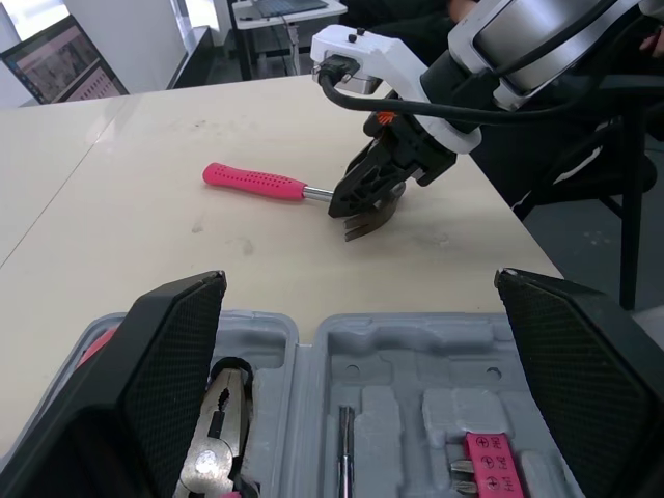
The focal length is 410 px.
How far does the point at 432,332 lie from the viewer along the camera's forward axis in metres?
0.211

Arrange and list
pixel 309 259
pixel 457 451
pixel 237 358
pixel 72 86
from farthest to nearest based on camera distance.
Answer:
pixel 72 86 → pixel 309 259 → pixel 237 358 → pixel 457 451

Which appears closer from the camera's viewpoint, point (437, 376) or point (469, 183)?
point (437, 376)

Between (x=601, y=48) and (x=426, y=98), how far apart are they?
93 mm

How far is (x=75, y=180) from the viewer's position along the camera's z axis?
41.3cm

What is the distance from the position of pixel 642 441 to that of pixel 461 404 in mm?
131

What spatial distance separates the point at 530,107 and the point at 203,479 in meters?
0.269

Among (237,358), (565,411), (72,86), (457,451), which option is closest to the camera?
(565,411)

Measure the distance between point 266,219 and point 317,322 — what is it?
4.56 inches

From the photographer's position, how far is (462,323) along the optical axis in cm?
21.3

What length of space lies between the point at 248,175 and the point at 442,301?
200mm

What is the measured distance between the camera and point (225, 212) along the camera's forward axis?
33.5cm

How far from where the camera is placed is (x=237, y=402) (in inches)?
7.43

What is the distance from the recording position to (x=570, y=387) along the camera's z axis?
72mm

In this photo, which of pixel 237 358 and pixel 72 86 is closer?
pixel 237 358

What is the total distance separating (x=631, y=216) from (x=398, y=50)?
76.1 cm

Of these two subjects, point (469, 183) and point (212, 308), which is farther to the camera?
point (469, 183)

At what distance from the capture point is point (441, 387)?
0.192 meters

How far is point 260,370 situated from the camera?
0.200 m

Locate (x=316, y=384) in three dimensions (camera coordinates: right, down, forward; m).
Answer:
(-0.007, 0.064, 0.193)

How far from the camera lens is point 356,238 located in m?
0.292

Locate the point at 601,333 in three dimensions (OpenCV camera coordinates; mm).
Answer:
(44, 14, 66)

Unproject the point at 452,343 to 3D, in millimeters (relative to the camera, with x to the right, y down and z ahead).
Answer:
(62, 48, 208)
